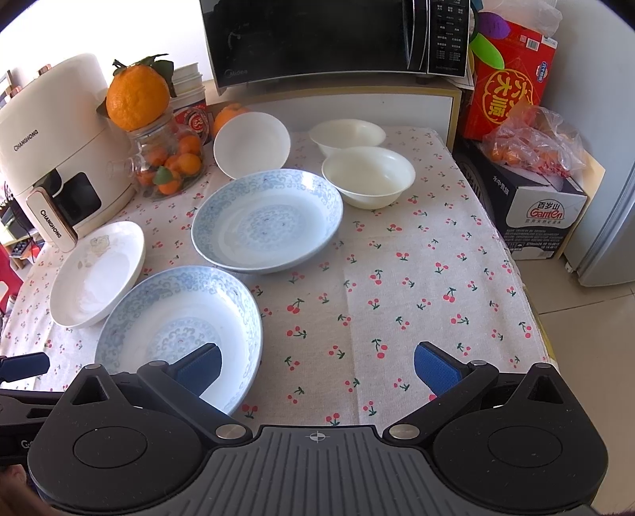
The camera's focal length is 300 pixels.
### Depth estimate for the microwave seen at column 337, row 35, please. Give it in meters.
0.373

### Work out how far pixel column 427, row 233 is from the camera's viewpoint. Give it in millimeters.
327

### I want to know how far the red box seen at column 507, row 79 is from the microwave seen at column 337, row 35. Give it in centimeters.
45.2

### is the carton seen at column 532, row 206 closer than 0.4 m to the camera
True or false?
False

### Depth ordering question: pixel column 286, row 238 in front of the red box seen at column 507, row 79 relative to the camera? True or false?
True

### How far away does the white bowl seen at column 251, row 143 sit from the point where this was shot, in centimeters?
40.5

